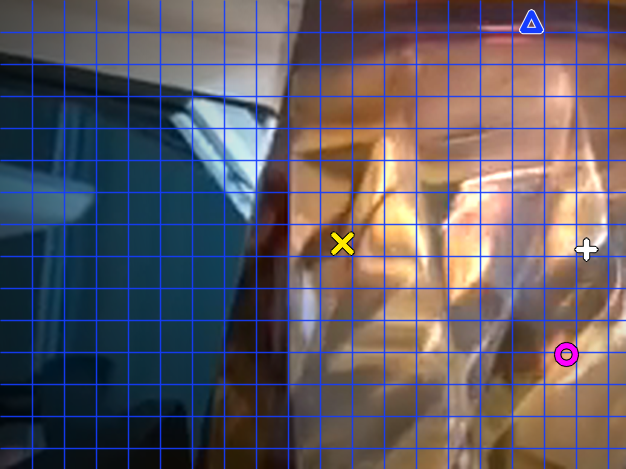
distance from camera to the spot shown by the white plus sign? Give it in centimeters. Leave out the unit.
8.2
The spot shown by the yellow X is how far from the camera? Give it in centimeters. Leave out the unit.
8.8
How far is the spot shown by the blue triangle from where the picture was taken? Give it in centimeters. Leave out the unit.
8.5
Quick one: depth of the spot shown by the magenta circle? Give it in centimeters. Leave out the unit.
8.1
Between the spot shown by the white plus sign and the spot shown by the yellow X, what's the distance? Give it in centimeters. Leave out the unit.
2.2
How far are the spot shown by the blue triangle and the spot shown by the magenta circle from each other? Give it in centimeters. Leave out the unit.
3.1
